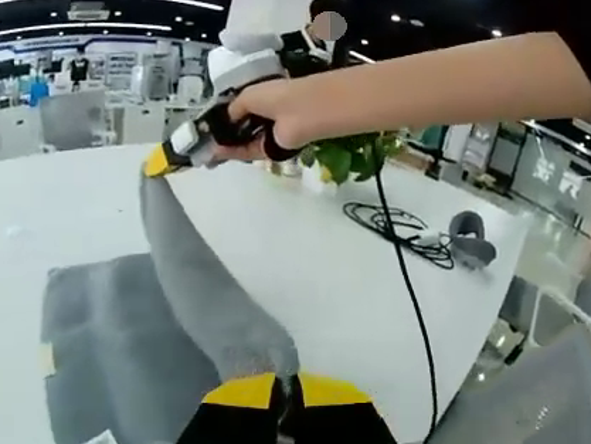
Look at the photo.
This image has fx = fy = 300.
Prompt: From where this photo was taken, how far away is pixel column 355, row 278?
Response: approximately 47.8 cm

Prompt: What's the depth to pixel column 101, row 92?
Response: approximately 197.3 cm

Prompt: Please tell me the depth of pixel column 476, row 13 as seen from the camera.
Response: approximately 269.1 cm

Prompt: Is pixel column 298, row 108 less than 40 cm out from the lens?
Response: yes

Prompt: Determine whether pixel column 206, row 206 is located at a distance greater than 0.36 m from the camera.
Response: yes

